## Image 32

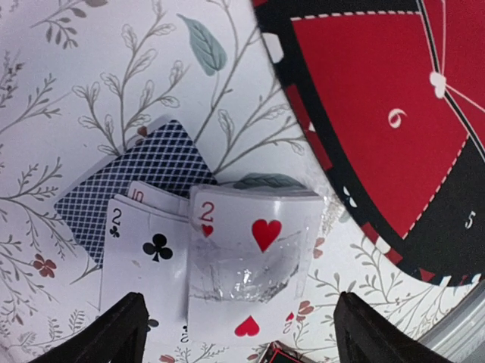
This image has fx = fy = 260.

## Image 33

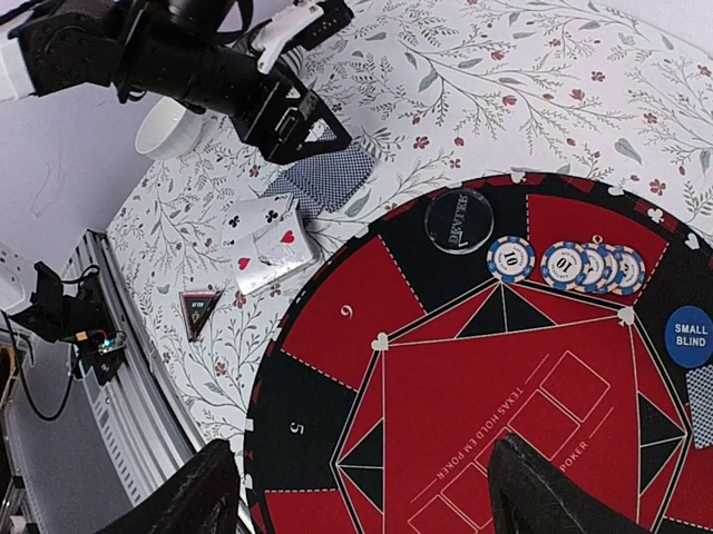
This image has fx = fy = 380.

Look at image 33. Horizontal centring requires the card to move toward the right.
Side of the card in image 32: left.
